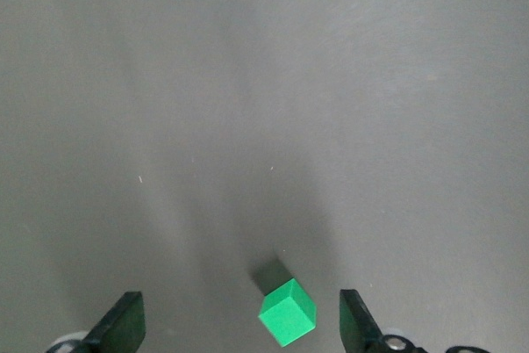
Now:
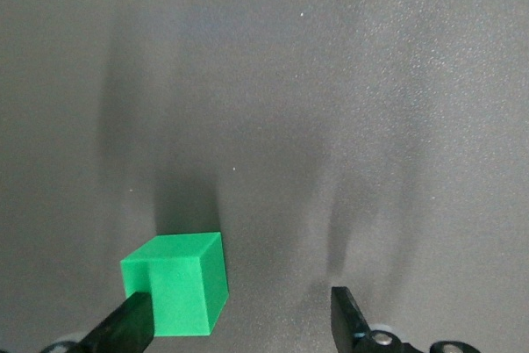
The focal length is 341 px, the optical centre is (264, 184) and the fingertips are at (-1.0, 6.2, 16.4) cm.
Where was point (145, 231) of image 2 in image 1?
[258, 297]
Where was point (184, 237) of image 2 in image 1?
[277, 290]
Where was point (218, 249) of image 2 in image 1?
[298, 287]
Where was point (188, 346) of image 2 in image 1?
[306, 344]
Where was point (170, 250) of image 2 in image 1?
[276, 301]
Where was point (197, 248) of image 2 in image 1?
[287, 291]
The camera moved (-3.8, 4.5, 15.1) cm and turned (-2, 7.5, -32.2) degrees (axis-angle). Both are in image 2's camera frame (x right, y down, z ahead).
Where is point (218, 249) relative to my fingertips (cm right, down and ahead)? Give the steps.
In image 1: (298, 287)
Lens distortion: small
With the camera's turn undone = (298, 287) rotated by (2, -7.5, 32.2) degrees = (199, 265)
Parallax in x = 199 - 218 = -19 px
Pixels from centre = 199 - 264 = -65 px
Depth = (focal length × move right - pixels from centre × move ahead) / parallax = (341 × (-3.8) - (-65) × 15.1) / (-19) = (-1295.8 - (-981.5)) / (-19) = -314.3 / (-19) = 16.5 cm
Right of the camera = (x - centre x) × depth / focal length = (218 - 264) × 16.5 / 341 = -2.2 cm
Down from the camera = (y - centre y) × depth / focal length = (249 - 184) × 16.5 / 341 = 3.1 cm
Offset = (right, down, depth) - fingertips = (-2.2, 3.1, 16.5) - (-1.0, 6.2, 16.4) = (-1.2, -3.1, 0.1) cm
Between the fingers? no
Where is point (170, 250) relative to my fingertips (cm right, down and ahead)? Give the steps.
In image 1: (276, 301)
Lens distortion: small, but there's too little parallax to triangulate reliably
Depth by eye ≈ 14.7 cm
Right of the camera = (x - centre x) × depth / focal length = (170 - 264) × 14.7 / 341 = -4.1 cm
Down from the camera = (y - centre y) × depth / focal length = (250 - 184) × 14.7 / 341 = 2.8 cm
Offset = (right, down, depth) - fingertips = (-4.1, 2.8, 14.7) - (-1.0, 6.2, 16.4) = (-3.1, -3.4, -1.7) cm
Between the fingers? no
